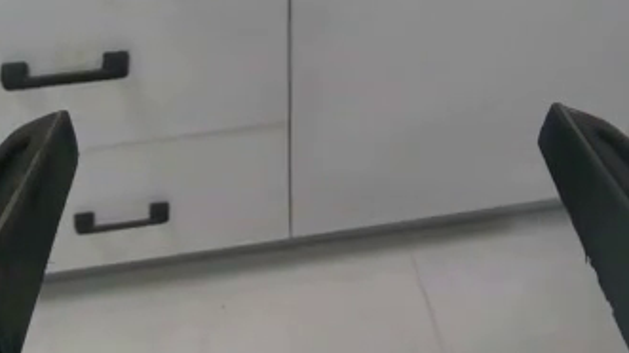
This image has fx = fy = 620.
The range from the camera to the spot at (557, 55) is 0.626 metres.
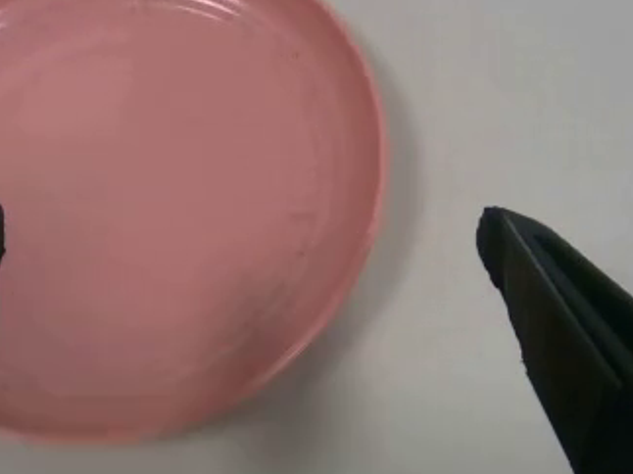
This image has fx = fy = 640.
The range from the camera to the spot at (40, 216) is 0.218 metres.
